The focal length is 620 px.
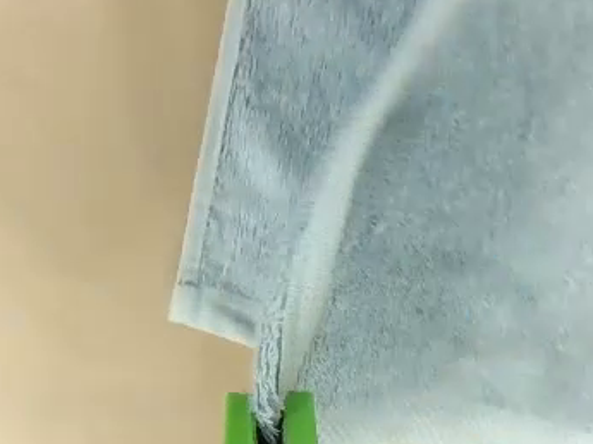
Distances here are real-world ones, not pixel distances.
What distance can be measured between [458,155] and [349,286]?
56 millimetres

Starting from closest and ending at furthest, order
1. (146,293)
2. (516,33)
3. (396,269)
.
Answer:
(516,33)
(396,269)
(146,293)

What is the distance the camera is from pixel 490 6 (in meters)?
0.175

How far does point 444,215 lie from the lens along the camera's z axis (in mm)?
196

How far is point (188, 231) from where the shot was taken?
0.725ft

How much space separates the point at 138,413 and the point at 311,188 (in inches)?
4.99

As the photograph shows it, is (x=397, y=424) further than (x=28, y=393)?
No

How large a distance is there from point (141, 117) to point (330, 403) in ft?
0.397

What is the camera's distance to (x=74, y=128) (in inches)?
8.69

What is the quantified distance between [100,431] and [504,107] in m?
0.214

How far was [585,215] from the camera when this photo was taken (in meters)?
0.186

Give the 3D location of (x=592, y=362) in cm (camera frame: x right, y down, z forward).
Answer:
(10.4, 4.7, 19.8)

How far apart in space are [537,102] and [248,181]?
0.098m

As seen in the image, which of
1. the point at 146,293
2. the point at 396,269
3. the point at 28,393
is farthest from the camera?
the point at 28,393

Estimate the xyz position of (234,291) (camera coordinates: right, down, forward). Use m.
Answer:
(-0.022, 0.025, 0.224)

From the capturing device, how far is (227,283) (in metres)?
0.223

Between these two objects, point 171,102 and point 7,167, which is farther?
point 7,167

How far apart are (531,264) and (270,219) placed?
0.291ft

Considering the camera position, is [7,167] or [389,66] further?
[7,167]

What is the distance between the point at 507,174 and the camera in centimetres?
18.8

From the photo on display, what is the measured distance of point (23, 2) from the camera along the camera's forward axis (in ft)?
0.694

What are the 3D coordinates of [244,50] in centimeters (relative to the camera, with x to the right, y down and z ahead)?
(-1.6, -5.6, 19.8)

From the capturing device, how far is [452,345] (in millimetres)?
207
